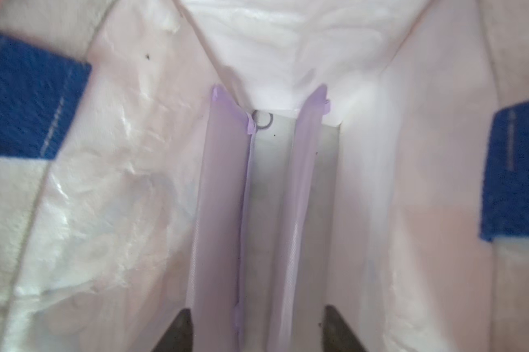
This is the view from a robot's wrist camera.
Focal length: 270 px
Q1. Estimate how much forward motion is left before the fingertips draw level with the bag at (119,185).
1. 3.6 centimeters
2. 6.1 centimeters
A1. 2

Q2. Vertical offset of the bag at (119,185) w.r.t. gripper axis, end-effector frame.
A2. up: 1.8 centimeters

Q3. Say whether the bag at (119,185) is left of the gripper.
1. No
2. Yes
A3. 2

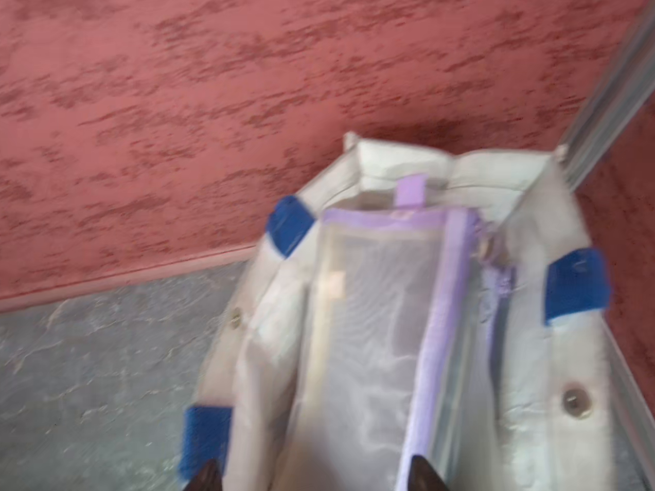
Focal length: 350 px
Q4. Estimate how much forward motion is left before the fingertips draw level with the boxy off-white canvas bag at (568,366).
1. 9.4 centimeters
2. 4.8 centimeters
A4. 1

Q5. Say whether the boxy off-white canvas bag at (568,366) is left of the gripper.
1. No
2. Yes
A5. 1

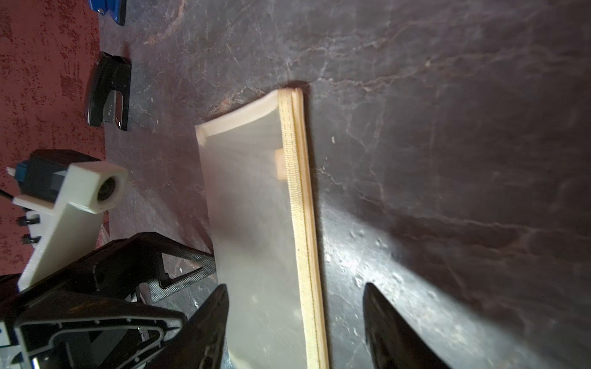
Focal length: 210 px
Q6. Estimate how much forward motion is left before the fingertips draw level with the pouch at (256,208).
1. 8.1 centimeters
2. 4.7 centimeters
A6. 1

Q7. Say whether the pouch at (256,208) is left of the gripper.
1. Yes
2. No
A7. 1

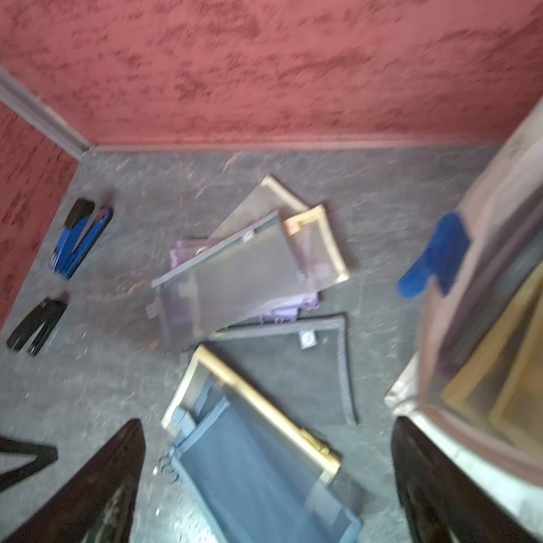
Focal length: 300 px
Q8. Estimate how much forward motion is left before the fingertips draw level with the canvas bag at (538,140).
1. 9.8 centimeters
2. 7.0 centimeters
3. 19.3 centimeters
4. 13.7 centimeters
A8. 4

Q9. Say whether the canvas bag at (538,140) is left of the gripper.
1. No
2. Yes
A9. 1

